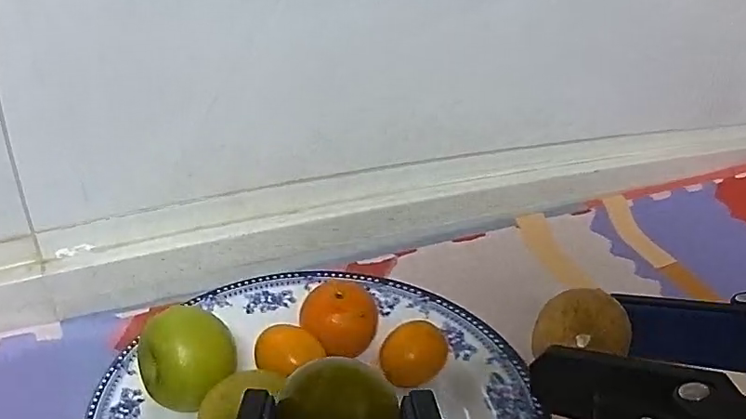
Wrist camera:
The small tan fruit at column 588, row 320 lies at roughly 136mm from the camera.
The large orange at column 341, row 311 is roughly 40mm across.
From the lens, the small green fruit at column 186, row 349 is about 246mm away.
